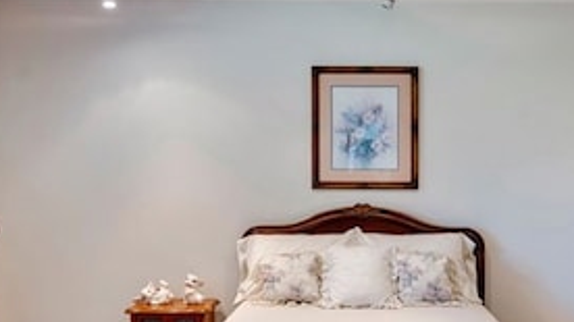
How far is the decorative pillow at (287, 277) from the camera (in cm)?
304.9
